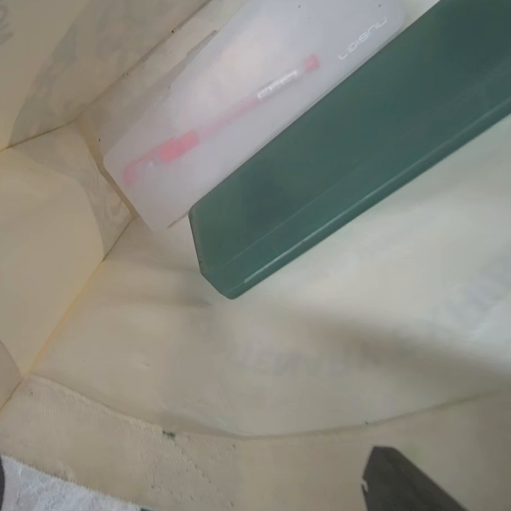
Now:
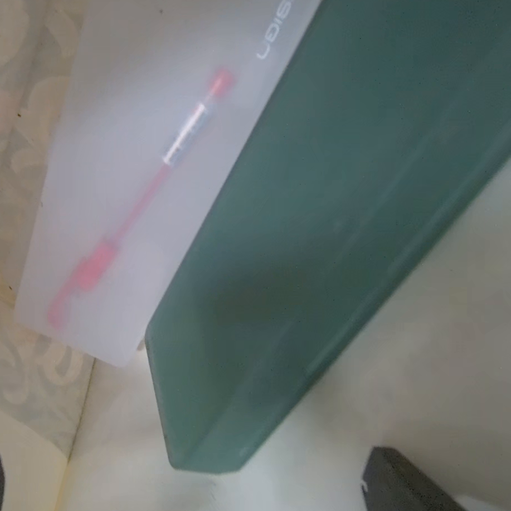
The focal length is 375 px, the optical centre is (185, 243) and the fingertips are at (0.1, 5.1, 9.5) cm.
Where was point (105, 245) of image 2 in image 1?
[191, 136]
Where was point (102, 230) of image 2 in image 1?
[196, 125]
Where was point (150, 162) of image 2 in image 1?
[248, 92]
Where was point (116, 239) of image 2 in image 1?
[200, 135]
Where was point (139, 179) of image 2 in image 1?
[237, 100]
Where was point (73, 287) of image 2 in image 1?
[154, 156]
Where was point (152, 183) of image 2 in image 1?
[244, 107]
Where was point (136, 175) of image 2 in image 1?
[236, 96]
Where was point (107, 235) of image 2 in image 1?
[196, 129]
